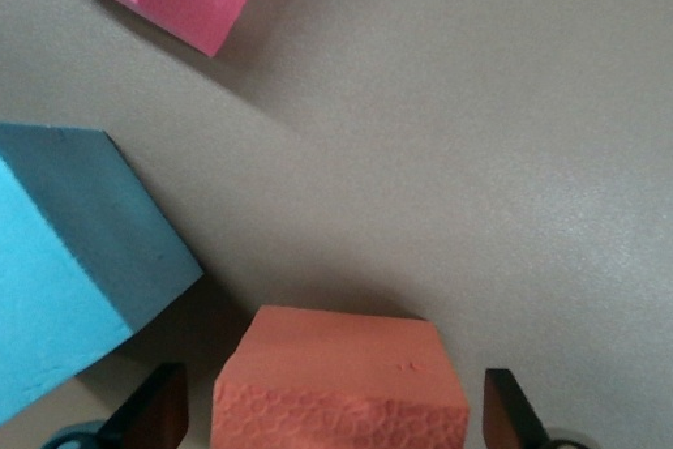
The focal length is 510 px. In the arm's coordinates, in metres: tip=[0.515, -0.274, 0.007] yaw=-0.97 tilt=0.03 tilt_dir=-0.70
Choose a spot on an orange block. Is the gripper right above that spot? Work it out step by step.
Orange block: at (338, 413)
Where the gripper would land: (336, 393)
Offset right in the image ~ 0.002 m
Offset up in the image ~ 0.018 m, ignoring height (the point only appears below the landing spot because of the viewpoint)
Image right, in the arm's axes = (cos(yaw), sin(yaw)) = (cos(-0.97), sin(-0.97)) = (0.565, -0.825)
Image up, in the arm's axes = (-sin(yaw), cos(yaw)) = (0.825, 0.565)
Move = offset right * image right + offset up * image up = 0.002 * (0.565, -0.825) + 0.018 * (0.825, 0.565) = (0.016, 0.009) m
Goal = tip + move = (0.515, -0.274) + (0.016, 0.009) = (0.531, -0.265) m
Length of the move = sqrt(0.016**2 + 0.009**2) = 0.018 m
Lined up (within 0.02 m)? 0.018 < 0.02, so yes
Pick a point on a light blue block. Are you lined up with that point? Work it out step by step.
Light blue block: at (39, 276)
Where the gripper would land: (336, 393)
Offset right in the image ~ -0.064 m
Offset up in the image ~ 0.051 m
Image right, in the arm's axes = (cos(yaw), sin(yaw)) = (cos(-0.97), sin(-0.97)) = (0.565, -0.825)
Image up, in the arm's axes = (-sin(yaw), cos(yaw)) = (0.825, 0.565)
Move = offset right * image right + offset up * image up = -0.064 * (0.565, -0.825) + 0.051 * (0.825, 0.565) = (0.006, 0.082) m
Goal = tip + move = (0.515, -0.274) + (0.006, 0.082) = (0.521, -0.192) m
Length of the move = sqrt(0.006**2 + 0.082**2) = 0.082 m
Lined up (within 0.02 m)? 0.082 >= 0.02, so no
